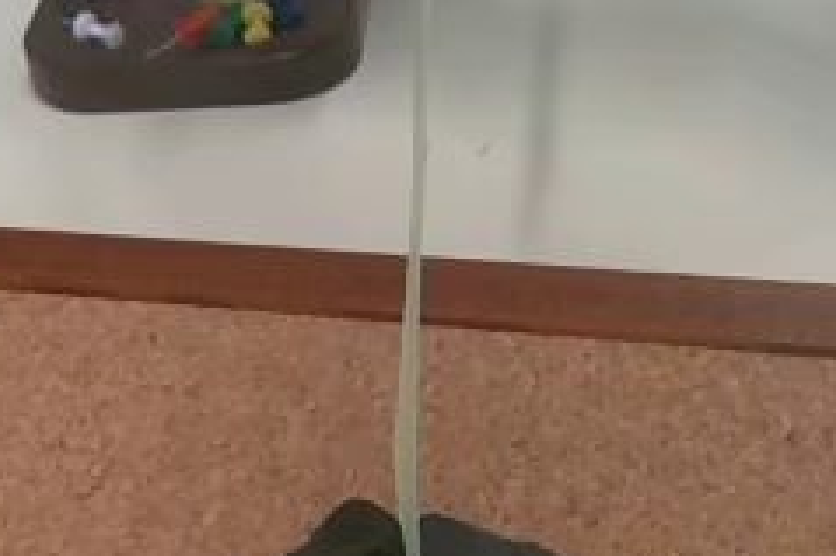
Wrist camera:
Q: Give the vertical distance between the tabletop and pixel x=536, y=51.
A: Its height is 0.000 m.
